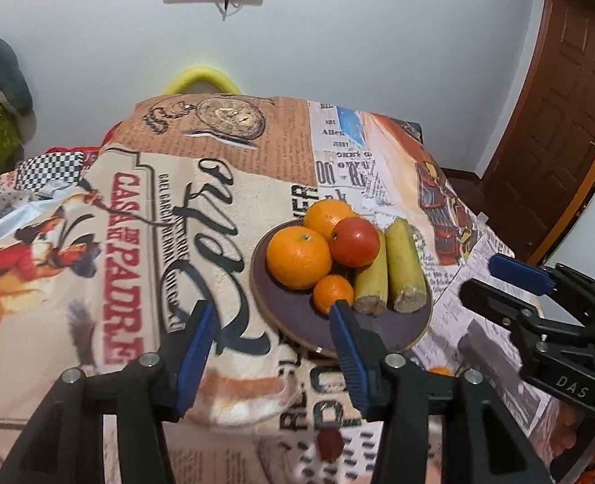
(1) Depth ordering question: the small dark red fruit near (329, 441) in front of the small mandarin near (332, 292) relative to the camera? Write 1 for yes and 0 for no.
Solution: 1
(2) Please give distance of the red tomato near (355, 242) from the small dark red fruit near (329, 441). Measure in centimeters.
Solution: about 16.6 cm
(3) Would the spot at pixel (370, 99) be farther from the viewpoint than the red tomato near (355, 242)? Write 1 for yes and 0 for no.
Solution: 1
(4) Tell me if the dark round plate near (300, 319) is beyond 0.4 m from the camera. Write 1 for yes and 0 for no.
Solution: 0
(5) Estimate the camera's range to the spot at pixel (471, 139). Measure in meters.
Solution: about 1.672 m
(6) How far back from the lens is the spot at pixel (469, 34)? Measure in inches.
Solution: about 41.2 in
